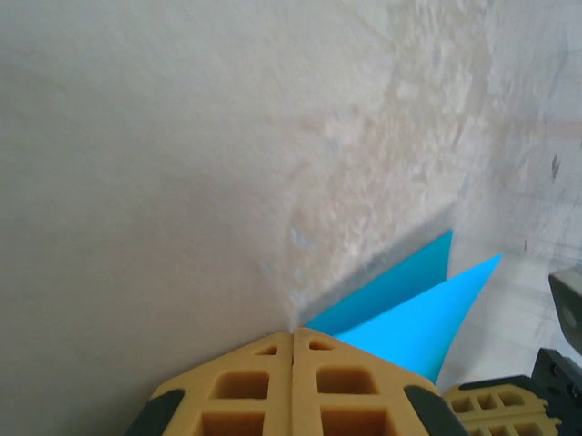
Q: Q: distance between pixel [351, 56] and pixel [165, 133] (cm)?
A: 5.3
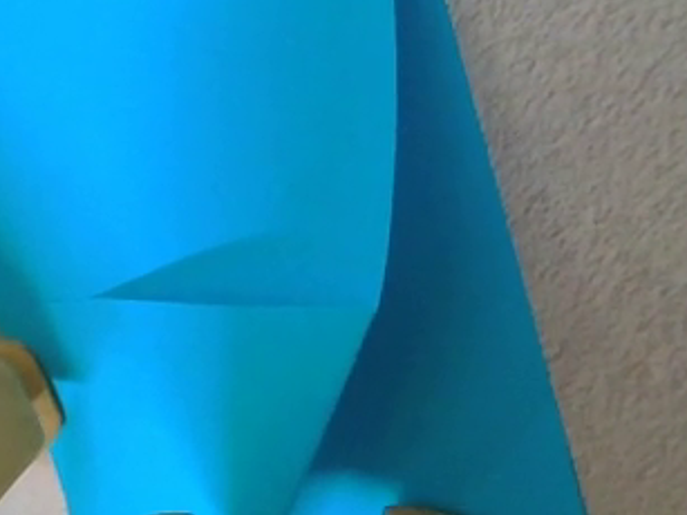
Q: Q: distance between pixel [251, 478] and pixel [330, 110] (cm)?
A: 5.0
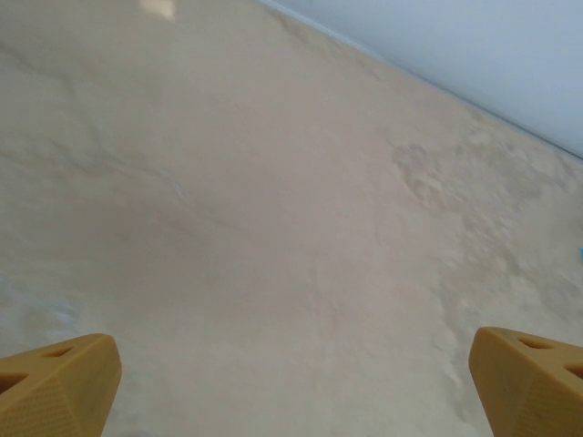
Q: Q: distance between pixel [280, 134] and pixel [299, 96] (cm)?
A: 5.7
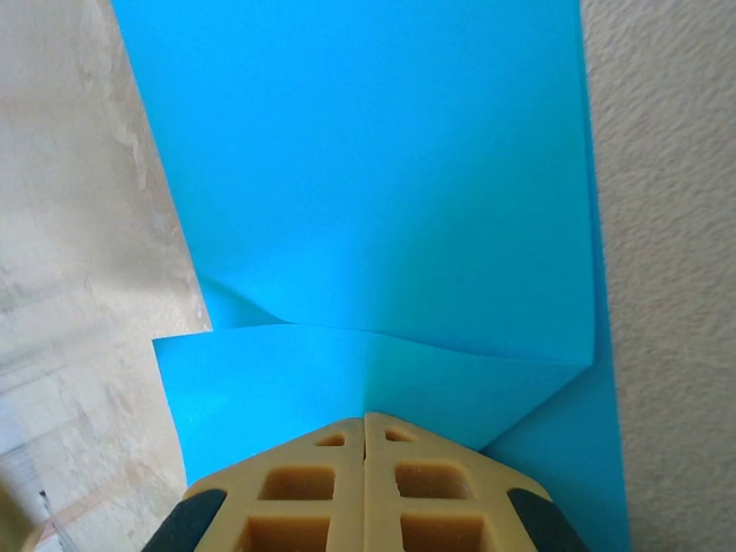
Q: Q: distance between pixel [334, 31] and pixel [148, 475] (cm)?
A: 22.2
